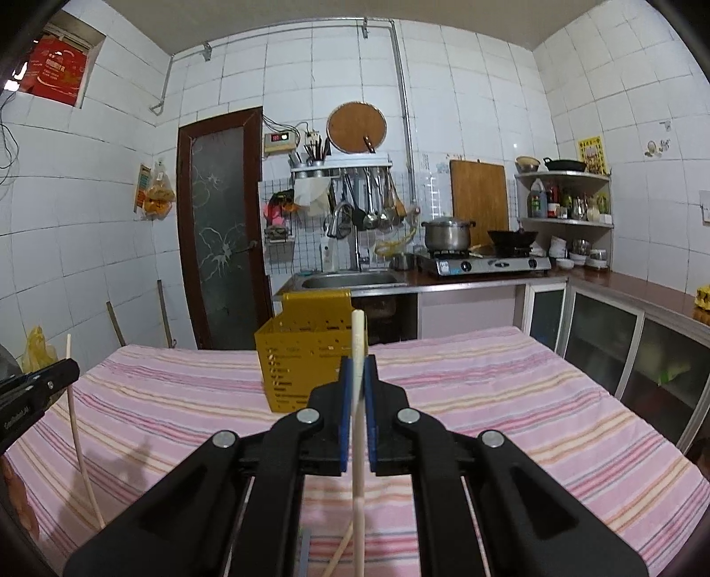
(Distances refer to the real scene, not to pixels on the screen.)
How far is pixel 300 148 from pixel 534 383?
64.64 inches

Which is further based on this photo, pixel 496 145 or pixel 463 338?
pixel 496 145

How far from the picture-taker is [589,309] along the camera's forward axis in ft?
3.383

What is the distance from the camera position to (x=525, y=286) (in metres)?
1.177

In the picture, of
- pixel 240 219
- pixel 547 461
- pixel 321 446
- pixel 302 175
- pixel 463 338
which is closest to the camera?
pixel 321 446

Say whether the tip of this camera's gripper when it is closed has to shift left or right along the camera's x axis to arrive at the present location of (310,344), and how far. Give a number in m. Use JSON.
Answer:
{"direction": "left", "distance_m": 0.059}

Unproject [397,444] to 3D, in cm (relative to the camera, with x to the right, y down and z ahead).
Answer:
(1.1, 4.1, 6.5)

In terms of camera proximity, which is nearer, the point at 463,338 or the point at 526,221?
the point at 463,338

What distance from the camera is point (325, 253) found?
160.5 centimetres

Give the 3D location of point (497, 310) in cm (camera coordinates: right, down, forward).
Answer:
(71.6, 9.3, 125.2)

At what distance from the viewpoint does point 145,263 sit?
1471mm

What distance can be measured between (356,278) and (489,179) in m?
1.148

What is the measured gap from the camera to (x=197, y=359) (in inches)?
20.64

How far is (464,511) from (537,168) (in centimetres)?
210.6

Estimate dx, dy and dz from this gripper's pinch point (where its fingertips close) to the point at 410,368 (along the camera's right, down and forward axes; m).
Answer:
(0.097, 0.100, 0.340)

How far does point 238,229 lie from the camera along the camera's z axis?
5.290 feet

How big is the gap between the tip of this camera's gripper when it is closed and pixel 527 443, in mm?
279

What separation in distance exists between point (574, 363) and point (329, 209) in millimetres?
1693

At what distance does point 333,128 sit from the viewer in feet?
4.816

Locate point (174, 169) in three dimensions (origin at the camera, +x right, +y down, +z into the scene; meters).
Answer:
(-1.266, -0.854, 1.461)

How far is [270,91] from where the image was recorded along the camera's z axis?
1.394 meters

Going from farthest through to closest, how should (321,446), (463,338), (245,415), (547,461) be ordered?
(463,338) > (245,415) > (547,461) > (321,446)

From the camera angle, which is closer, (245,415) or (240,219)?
(245,415)

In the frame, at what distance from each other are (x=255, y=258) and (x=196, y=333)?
2.491 feet

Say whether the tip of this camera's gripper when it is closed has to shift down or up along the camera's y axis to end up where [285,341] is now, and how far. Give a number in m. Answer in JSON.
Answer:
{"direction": "down", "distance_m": 0.030}

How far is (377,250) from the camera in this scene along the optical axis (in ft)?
5.243

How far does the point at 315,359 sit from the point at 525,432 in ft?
0.970
